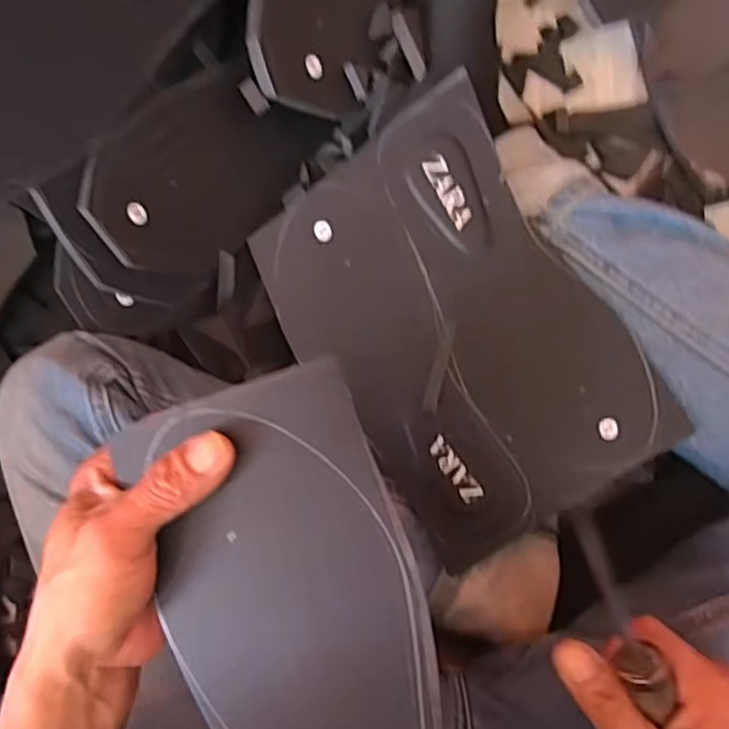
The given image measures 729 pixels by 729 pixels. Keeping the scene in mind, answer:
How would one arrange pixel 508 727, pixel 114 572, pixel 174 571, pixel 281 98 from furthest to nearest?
pixel 281 98 → pixel 508 727 → pixel 174 571 → pixel 114 572

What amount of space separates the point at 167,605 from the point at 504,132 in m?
0.381

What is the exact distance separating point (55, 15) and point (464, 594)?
1.360ft

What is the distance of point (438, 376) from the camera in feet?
1.405

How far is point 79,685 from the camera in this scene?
24.5cm

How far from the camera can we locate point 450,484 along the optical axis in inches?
16.78

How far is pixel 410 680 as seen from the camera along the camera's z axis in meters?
0.241

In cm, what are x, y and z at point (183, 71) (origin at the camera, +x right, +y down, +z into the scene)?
(-11.8, -18.7, 42.4)

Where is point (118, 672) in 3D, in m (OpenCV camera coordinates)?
(-0.104, 0.130, 0.256)

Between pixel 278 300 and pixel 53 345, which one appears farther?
pixel 278 300

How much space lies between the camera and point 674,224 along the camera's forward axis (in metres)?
0.440

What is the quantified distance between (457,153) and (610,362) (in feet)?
0.525

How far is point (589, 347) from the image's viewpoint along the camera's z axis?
16.48 inches

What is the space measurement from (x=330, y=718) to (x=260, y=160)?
33.7 cm

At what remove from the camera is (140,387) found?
0.380 metres

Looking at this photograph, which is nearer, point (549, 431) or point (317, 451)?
point (317, 451)

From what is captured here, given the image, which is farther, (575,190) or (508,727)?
(575,190)

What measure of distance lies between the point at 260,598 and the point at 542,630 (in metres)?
0.257

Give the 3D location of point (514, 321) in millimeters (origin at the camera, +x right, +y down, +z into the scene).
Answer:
(92, -25, 424)

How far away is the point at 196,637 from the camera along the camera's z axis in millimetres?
253

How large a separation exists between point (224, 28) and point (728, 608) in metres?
0.460

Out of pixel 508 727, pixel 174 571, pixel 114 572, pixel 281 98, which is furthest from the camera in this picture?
pixel 281 98

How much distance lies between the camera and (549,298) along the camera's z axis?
42.1 cm
